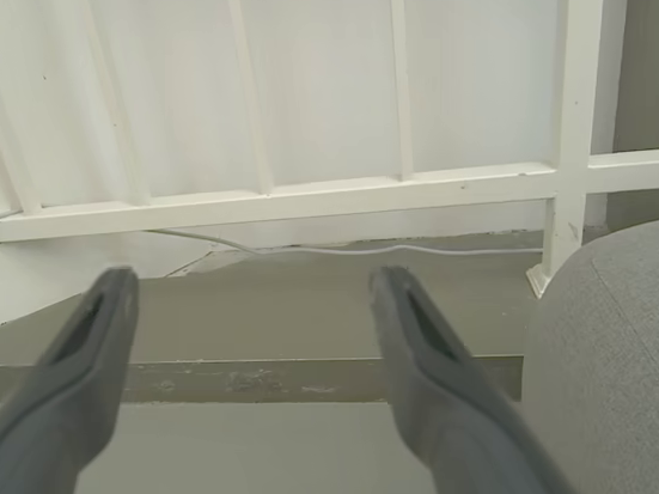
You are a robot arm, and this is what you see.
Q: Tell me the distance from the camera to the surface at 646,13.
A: 90cm.
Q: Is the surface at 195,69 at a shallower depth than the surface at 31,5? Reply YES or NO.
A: NO.
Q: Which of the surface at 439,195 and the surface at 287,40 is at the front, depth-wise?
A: The surface at 439,195.
